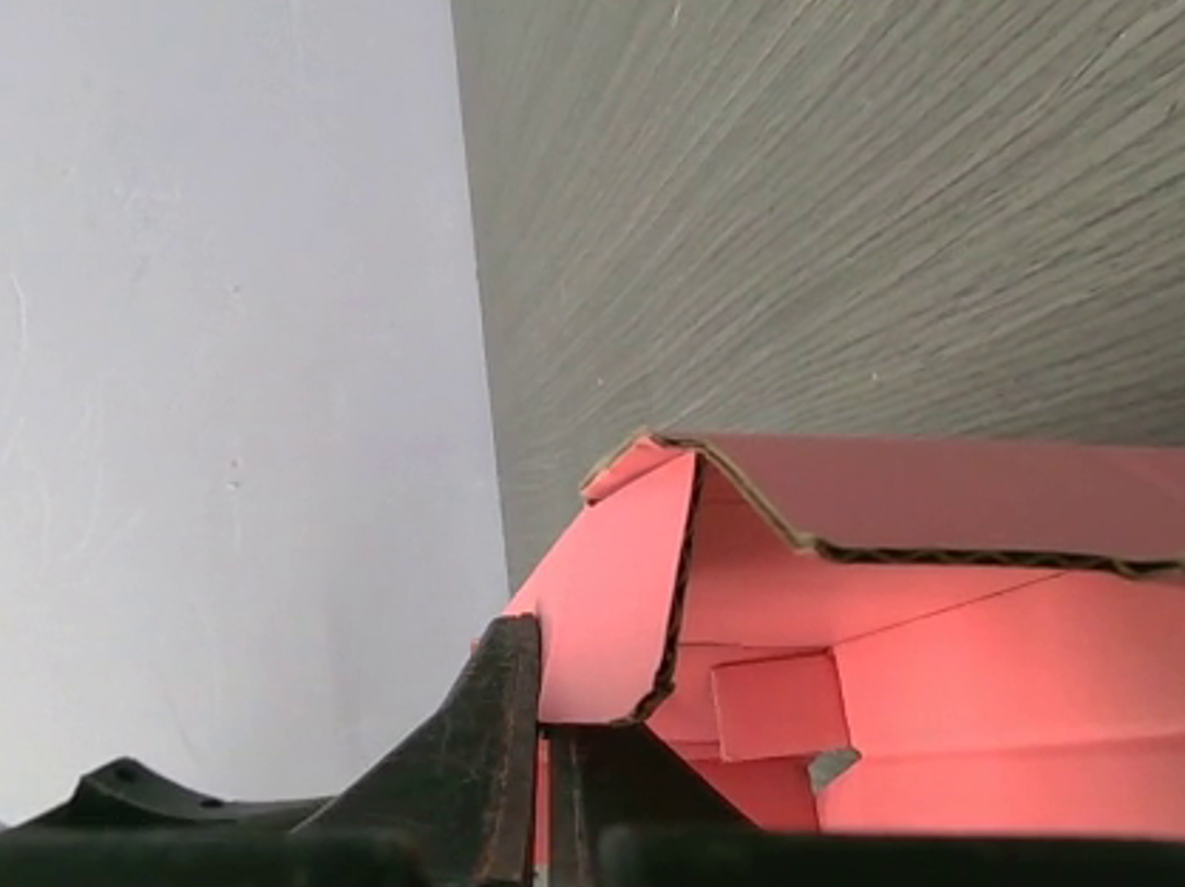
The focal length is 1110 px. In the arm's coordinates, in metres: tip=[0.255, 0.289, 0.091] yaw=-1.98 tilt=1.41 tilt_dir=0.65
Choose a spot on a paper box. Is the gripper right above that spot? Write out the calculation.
Paper box: pixel (1061, 639)
Going straight down, the gripper lands at: (1008, 617)
Gap right in the image ≈ 0.011 m
Gap up in the image ≈ 0.003 m
Image right, in the arm's axes = (cos(yaw), sin(yaw)) = (cos(-1.98), sin(-1.98)) = (-0.398, -0.917)
Image up, in the arm's axes = (-sin(yaw), cos(yaw)) = (0.917, -0.398)
Move = gap right * image right + gap up * image up = 0.011 * (-0.398, -0.917) + 0.003 * (0.917, -0.398) = (-0.002, -0.011) m
Goal = tip + move = (0.255, 0.289) + (-0.002, -0.011) = (0.253, 0.278) m
Length of the move = sqrt((-0.002)^2 + (-0.011)^2) = 0.011 m
Lined up (within 0.02 m)? 0.011 < 0.02, so yes
